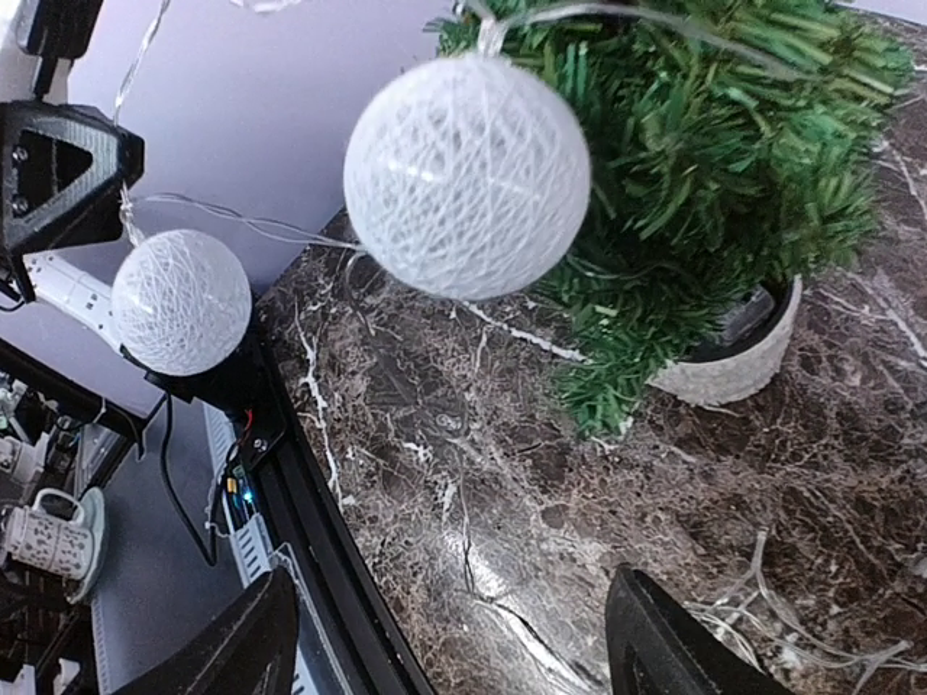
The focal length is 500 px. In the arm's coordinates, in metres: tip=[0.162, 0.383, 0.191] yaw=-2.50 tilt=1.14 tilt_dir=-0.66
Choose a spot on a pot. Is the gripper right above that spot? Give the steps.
Pot: at (739, 375)
Going straight down, the gripper lands at: (634, 621)
Gap right in the picture ≈ 0.080 m
Gap up in the picture ≈ 0.101 m
Picture right, in the arm's axes = (cos(yaw), sin(yaw)) = (cos(-2.50), sin(-2.50)) = (-0.801, -0.598)
Picture up, in the arm's axes = (-sin(yaw), cos(yaw)) = (0.598, -0.801)
Move = gap right × picture right + gap up × picture up = 0.080 × (-0.801, -0.598) + 0.101 × (0.598, -0.801) = (-0.004, -0.129) m
Target = tip + move = (0.162, 0.383) + (-0.004, -0.129) = (0.158, 0.254) m
Distance to move = √((-0.004)² + (-0.129)²) = 0.129 m
Lined up (within 0.02 m)? 0.129 ≥ 0.02, so no
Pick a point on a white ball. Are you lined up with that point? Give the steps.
White ball: at (468, 170)
Going straight down, the gripper lands at: (634, 621)
Gap right in the picture ≈ 0.032 m (measured in the arm's xy plane; from this camera angle, the point appears left of the landing spot)
Gap up in the picture ≈ 0.063 m
Picture right, in the arm's axes = (cos(yaw), sin(yaw)) = (cos(-2.50), sin(-2.50)) = (-0.801, -0.598)
Picture up, in the arm's axes = (-sin(yaw), cos(yaw)) = (0.598, -0.801)
Move = gap right × picture right + gap up × picture up = 0.032 × (-0.801, -0.598) + 0.063 × (0.598, -0.801) = (0.012, -0.070) m
Target = tip + move = (0.162, 0.383) + (0.012, -0.070) = (0.174, 0.313) m
Distance to move = √(0.012² + (-0.070)²) = 0.071 m
Lined up (within 0.02 m)? 0.071 ≥ 0.02, so no
